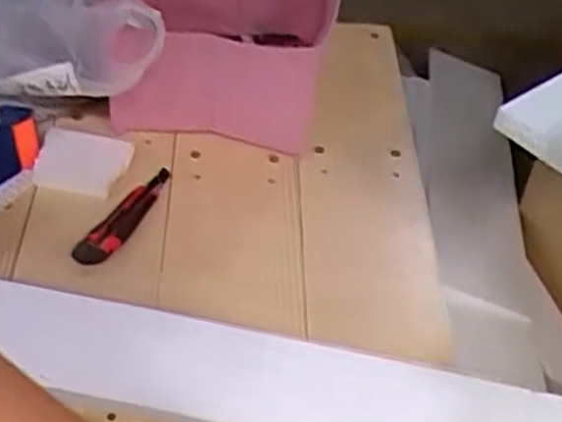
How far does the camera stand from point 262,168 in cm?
99.0

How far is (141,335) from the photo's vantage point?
0.774 metres

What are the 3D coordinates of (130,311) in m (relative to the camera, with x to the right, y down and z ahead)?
(-0.149, 0.100, 0.759)

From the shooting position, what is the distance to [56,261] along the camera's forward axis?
0.859 meters

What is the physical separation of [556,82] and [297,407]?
1.449 feet

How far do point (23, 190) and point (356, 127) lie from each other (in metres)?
0.431

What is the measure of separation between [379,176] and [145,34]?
0.351 metres

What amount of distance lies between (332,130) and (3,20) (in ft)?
1.390

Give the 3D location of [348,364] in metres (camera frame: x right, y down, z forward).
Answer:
(0.066, 0.150, 0.754)

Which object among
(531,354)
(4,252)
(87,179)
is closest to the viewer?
(4,252)

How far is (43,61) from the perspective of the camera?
87.1 cm

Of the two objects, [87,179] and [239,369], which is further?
[87,179]

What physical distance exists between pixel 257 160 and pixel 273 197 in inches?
2.14

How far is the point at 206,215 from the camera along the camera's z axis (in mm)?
927

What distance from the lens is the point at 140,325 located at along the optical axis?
2.520 feet

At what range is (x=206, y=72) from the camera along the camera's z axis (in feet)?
2.906

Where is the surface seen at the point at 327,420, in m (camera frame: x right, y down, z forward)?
(0.046, 0.209, 0.767)

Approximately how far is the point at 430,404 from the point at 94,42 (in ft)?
1.719

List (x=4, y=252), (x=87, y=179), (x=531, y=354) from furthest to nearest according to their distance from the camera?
(x=531, y=354)
(x=87, y=179)
(x=4, y=252)

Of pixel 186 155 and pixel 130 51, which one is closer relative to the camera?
pixel 130 51

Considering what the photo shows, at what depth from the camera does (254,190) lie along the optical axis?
38.26 inches

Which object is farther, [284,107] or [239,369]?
[284,107]

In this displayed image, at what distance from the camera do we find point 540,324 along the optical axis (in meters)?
1.621
